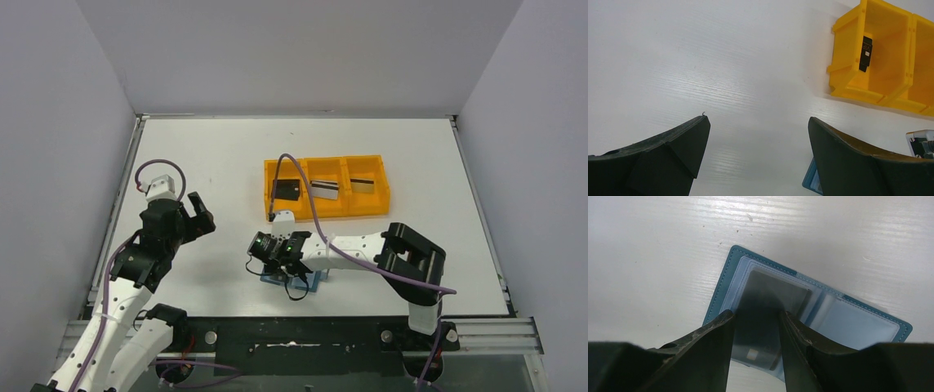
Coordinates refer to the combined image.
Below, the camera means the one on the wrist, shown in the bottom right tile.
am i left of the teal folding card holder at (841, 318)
Yes.
